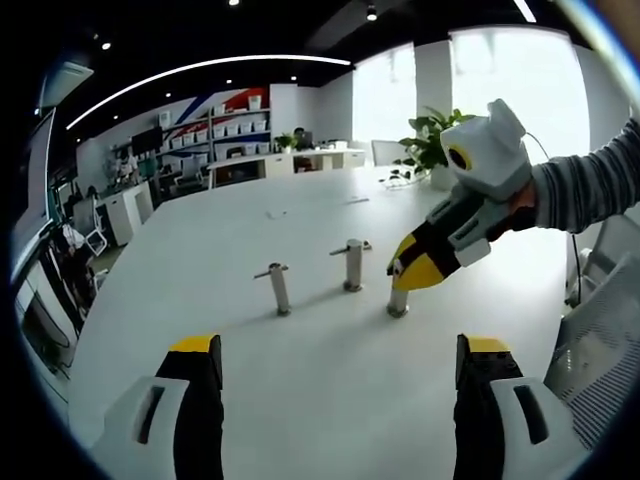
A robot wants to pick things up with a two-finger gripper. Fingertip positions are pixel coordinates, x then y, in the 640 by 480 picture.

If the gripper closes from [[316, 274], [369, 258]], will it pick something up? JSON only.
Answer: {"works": true}

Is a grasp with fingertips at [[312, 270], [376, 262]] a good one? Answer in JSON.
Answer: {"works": true}

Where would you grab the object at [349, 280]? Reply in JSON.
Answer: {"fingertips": [[333, 260], [369, 274]]}

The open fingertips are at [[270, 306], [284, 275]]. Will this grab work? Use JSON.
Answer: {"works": true}

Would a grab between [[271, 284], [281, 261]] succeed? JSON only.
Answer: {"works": false, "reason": "finger_hits_object"}

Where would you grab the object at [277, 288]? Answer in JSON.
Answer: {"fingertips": [[274, 304], [287, 276]]}

